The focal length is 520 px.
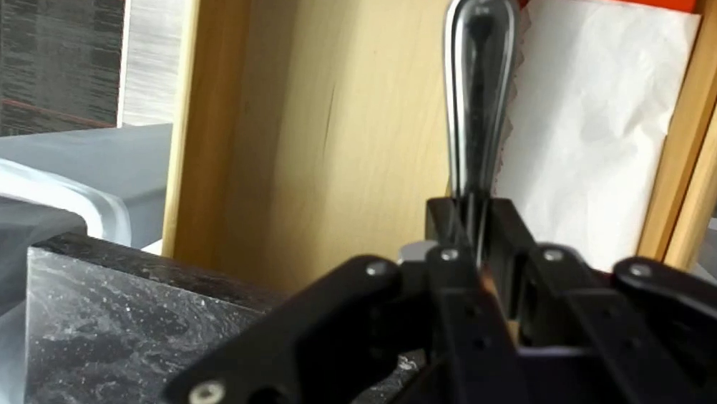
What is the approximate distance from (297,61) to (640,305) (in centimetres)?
38.4

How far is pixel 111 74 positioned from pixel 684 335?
4.701 ft

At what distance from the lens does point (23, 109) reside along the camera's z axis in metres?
1.412

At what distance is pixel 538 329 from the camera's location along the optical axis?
0.127 meters

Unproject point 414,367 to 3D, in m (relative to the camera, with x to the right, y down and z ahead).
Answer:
(0.034, 0.099, 0.317)

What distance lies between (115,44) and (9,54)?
0.317 m

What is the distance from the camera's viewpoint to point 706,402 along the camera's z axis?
74mm

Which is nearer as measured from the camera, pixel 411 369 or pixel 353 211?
pixel 411 369

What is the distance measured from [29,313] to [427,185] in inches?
12.28

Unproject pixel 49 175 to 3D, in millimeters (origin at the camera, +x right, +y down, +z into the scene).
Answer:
(-339, -30, 589)

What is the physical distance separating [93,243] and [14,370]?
0.494 metres

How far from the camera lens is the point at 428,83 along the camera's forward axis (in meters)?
0.428

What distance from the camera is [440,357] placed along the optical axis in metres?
0.094

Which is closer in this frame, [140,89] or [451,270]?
[451,270]

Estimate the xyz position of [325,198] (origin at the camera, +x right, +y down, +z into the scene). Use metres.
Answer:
(-0.029, -0.004, 0.475)

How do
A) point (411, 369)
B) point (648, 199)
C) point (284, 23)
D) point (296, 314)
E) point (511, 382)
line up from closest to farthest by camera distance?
point (511, 382)
point (296, 314)
point (411, 369)
point (648, 199)
point (284, 23)

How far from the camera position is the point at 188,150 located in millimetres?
411

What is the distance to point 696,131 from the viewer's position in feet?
1.095

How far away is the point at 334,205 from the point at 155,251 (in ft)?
0.507

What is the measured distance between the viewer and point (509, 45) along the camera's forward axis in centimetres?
14.7

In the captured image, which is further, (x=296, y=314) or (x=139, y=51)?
(x=139, y=51)

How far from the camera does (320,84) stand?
451 mm

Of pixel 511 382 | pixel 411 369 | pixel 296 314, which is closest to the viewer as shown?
pixel 511 382
